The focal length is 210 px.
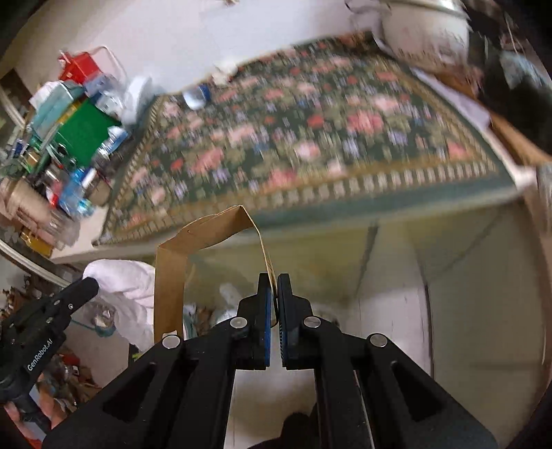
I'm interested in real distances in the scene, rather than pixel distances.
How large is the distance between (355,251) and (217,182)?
0.253 metres

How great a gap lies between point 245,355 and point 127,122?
2.229 feet

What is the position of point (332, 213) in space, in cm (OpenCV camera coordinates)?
(6.4, -1.5, 21.4)

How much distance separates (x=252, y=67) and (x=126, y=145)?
1.399 feet

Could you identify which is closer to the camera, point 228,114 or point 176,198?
point 176,198

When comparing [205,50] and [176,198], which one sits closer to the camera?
[176,198]

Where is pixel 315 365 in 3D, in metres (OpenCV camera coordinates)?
(0.016, 0.049, 0.064)

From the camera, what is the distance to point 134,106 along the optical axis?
43.7 centimetres

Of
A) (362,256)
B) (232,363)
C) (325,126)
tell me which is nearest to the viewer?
(232,363)

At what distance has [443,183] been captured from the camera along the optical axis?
180 mm

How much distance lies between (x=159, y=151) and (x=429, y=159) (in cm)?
51.5

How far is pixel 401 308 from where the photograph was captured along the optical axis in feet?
2.453

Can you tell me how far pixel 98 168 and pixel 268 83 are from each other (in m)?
0.490

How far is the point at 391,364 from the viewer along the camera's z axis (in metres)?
0.051

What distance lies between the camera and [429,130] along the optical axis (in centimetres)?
22.0

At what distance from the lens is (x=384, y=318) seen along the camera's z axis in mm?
756

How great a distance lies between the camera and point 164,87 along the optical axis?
0.549 m

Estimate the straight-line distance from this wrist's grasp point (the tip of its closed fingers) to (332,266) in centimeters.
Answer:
31.0

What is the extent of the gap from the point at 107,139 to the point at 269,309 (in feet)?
2.347

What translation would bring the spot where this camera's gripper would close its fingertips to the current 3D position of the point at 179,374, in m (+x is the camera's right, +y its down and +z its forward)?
(-0.032, 0.014, -0.074)

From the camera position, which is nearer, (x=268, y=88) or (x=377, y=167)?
(x=377, y=167)

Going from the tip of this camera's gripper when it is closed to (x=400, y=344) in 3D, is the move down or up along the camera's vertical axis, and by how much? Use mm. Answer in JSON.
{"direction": "down", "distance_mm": 456}

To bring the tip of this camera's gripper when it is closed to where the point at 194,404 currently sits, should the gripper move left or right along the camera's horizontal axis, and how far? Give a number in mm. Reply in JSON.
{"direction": "left", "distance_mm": 21}

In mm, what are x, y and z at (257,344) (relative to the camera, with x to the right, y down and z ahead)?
(-5, 43, 71)

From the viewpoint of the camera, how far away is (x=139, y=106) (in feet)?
1.526

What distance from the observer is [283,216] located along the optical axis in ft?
0.746

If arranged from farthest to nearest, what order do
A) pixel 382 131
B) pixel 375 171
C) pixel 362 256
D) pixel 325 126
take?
pixel 362 256, pixel 325 126, pixel 382 131, pixel 375 171
